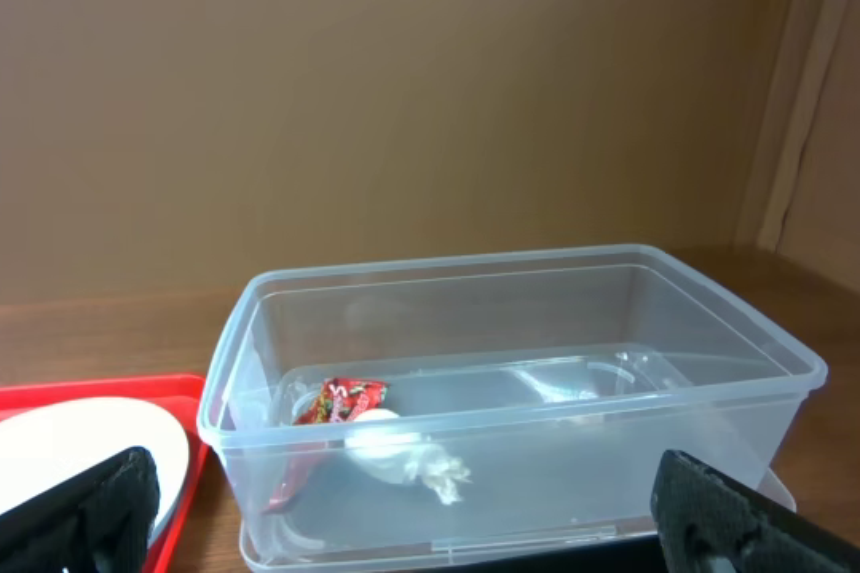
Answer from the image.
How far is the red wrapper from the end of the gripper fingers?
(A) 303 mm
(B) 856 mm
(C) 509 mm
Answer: (A) 303 mm
